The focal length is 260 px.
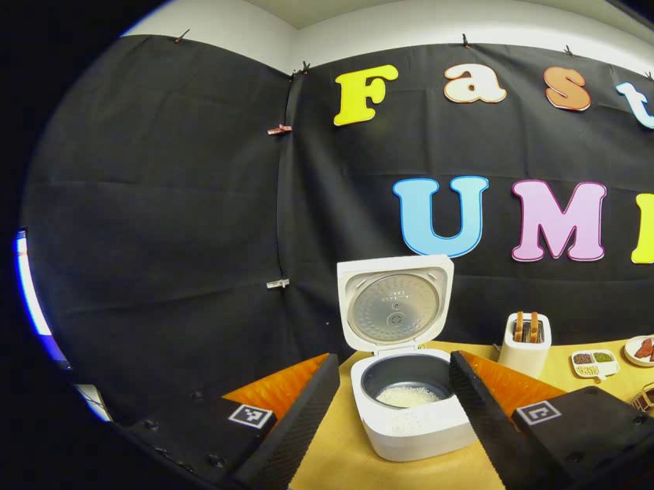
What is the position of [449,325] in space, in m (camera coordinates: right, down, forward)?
(0.424, 0.336, 0.776)

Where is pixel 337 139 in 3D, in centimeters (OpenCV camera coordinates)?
(2.4, -48.1, 93.2)

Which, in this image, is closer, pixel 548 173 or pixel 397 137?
pixel 548 173

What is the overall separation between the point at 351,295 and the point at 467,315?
53.4 centimetres

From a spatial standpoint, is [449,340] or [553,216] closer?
[553,216]

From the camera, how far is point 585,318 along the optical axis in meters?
0.489

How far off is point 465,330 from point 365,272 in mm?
583

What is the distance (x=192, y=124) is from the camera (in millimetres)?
713

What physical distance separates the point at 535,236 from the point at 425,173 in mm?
450

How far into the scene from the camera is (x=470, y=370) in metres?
0.104

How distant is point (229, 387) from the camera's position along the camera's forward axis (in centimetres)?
79.5

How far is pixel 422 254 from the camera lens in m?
0.814

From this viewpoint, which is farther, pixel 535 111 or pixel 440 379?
pixel 535 111

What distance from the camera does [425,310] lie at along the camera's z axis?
49.9cm

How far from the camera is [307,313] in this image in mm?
1080

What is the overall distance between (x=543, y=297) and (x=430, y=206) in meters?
0.548

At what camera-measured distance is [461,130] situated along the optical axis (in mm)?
686

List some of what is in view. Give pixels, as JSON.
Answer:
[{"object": "white rice cooker", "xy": [411, 431]}, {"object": "wire chopstick holder", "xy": [644, 399]}]
